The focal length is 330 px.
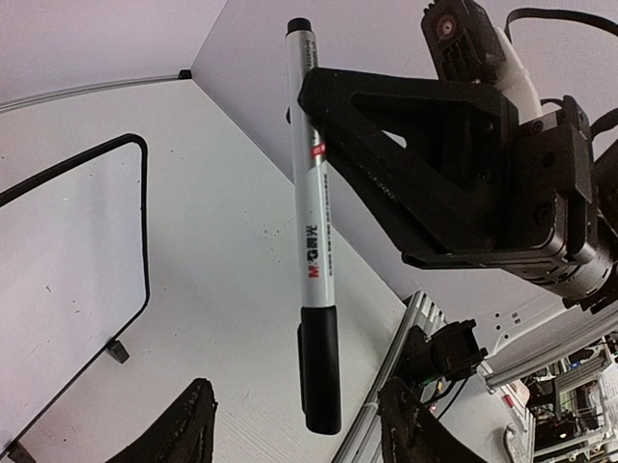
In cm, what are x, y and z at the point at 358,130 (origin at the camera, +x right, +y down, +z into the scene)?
(1.8, -2.9, 9.6)

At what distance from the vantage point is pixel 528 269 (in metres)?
0.109

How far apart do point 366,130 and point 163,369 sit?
13.34 inches

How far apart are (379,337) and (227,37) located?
0.722 metres

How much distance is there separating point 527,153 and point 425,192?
47 millimetres

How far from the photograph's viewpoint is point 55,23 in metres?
0.355

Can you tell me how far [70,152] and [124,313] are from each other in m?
0.275

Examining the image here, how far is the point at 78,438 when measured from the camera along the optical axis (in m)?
0.220

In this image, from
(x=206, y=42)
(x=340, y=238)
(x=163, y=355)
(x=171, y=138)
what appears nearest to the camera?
(x=163, y=355)

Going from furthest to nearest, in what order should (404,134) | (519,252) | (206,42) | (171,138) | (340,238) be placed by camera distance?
(206,42) > (340,238) > (171,138) > (404,134) > (519,252)

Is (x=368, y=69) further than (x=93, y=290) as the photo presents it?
Yes

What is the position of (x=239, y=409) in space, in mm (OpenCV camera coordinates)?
(-71, 215, 340)

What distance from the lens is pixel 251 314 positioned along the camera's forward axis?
43.2cm

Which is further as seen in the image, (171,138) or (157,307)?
(171,138)

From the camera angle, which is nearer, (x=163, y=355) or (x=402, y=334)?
(x=163, y=355)

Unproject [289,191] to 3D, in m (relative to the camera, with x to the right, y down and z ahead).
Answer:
(-0.023, -0.068, 0.646)

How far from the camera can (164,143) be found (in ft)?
1.727

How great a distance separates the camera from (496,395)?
62.9 centimetres

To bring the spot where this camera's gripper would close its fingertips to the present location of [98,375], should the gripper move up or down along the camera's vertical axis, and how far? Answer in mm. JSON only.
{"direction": "down", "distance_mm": 103}

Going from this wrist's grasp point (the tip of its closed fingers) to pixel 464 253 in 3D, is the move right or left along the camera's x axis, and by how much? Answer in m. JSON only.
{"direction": "right", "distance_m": 0.055}

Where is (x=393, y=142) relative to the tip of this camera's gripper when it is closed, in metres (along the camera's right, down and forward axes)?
(0.028, -0.078, 0.004)

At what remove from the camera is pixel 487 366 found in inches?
25.64

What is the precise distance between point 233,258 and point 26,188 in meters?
0.345

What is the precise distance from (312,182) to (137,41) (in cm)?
65.7

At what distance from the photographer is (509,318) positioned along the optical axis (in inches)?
15.27

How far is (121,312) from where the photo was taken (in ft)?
0.944

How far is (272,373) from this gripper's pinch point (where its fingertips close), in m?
0.333
